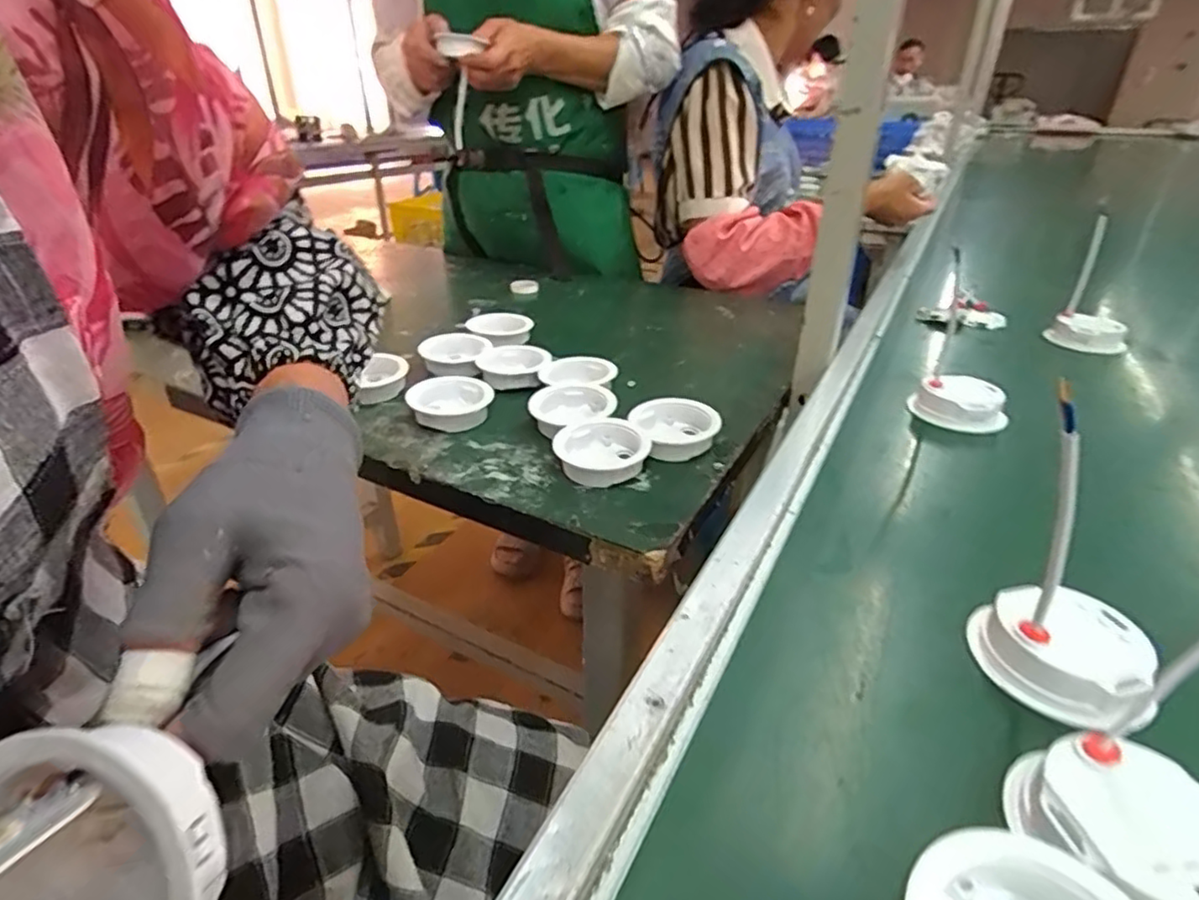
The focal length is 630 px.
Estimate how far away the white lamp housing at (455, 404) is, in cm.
55.6
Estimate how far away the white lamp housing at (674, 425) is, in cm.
52.6
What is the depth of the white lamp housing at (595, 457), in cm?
48.9
